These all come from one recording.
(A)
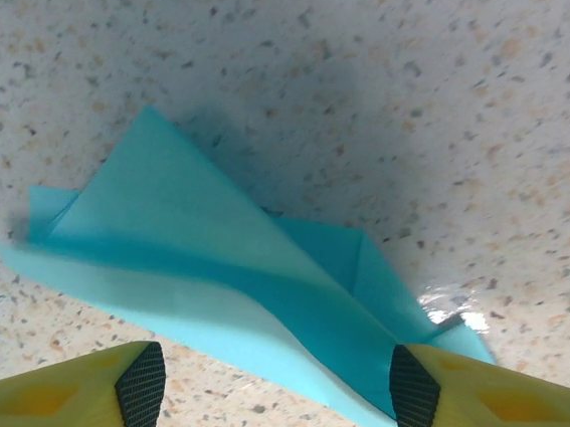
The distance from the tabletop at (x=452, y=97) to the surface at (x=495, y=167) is 2 centimetres.
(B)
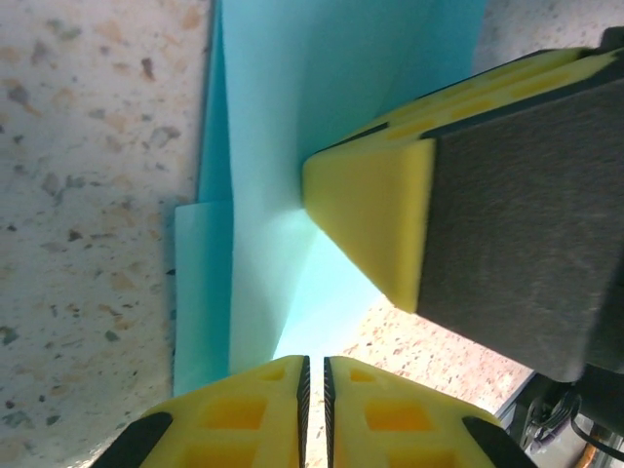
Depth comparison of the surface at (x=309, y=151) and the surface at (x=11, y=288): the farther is the surface at (x=309, y=151).
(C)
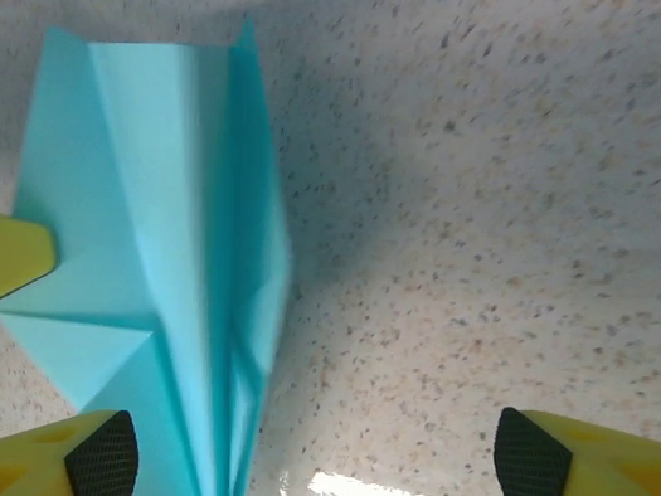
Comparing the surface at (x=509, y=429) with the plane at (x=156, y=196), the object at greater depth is the plane at (x=156, y=196).
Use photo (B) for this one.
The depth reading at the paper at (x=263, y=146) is 9 centimetres.
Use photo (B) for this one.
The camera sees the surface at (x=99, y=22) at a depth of 6 centimetres.
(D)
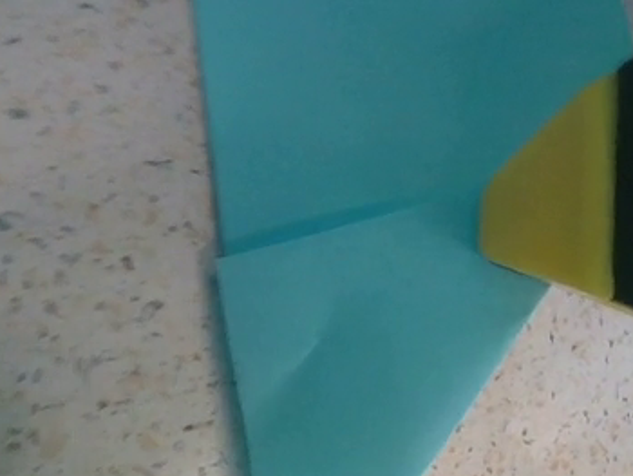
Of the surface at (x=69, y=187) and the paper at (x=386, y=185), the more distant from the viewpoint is the paper at (x=386, y=185).
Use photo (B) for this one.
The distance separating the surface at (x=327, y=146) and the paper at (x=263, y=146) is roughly 2 centimetres.
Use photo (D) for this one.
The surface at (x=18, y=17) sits 16 centimetres from the camera.
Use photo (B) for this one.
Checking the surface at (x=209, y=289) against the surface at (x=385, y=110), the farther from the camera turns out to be the surface at (x=385, y=110).
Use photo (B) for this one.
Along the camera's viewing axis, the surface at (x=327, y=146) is 10 centimetres out.
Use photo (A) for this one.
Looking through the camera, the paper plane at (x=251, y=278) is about 11 centimetres away.
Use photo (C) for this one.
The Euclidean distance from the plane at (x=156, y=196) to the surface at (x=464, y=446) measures 13 centimetres.
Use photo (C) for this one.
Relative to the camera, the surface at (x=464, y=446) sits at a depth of 17 centimetres.
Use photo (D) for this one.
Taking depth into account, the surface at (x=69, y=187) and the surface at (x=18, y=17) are 4 centimetres apart.
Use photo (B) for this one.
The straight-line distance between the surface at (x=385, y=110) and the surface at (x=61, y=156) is 8 centimetres.
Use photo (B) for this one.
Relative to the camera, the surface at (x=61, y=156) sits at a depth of 6 centimetres.
